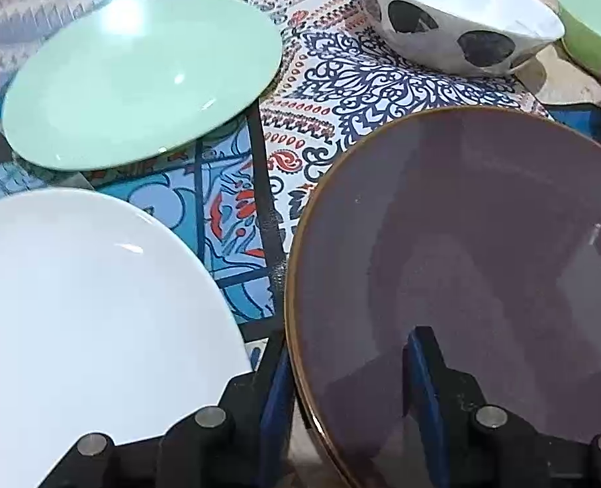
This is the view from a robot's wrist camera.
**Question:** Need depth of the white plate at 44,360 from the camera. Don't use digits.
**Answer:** thirteen centimetres

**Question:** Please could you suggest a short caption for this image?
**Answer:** Colourful dishes on a patterned surface

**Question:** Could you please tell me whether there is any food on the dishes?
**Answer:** No, the dishes appear to be empty.

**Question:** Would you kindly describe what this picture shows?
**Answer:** Several plates and a spotted bowl sit on a colourful patterned surface, with black gripper fingers at the bottom of the view.

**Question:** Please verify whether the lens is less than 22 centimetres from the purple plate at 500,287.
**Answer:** yes

